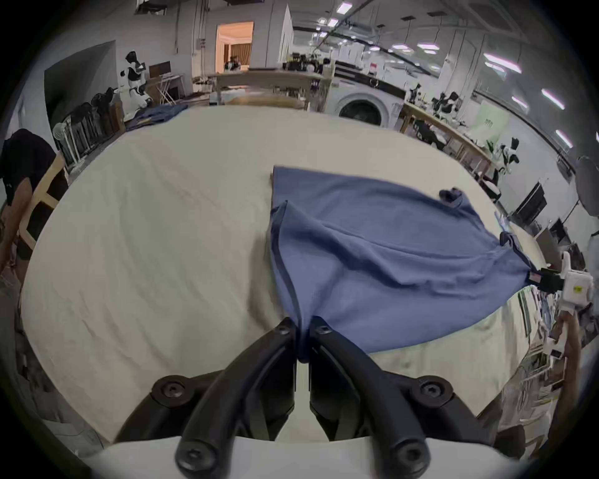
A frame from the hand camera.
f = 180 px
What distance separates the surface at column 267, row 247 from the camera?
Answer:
about 232 mm
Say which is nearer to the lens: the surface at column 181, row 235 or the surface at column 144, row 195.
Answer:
the surface at column 181, row 235
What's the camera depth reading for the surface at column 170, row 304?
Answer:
about 164 mm
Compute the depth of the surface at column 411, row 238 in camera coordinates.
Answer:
about 277 mm
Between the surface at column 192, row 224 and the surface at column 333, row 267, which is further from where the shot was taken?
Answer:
the surface at column 192, row 224
